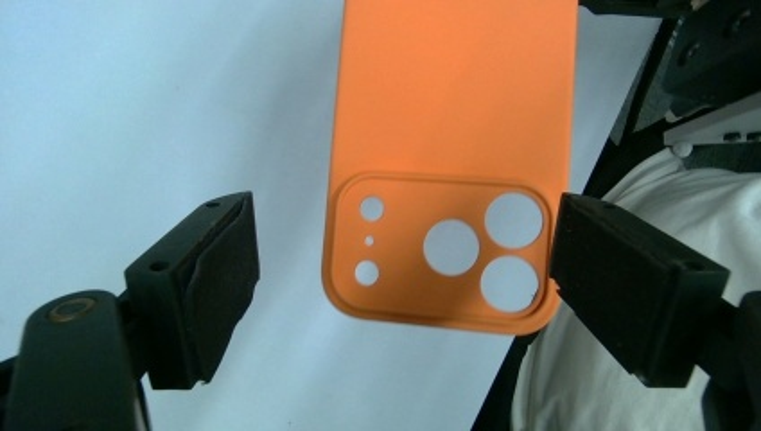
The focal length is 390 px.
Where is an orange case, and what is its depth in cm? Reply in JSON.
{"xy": [453, 135], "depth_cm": 12.2}
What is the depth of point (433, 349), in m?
0.252
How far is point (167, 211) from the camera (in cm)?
22.0
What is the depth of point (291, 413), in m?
0.231
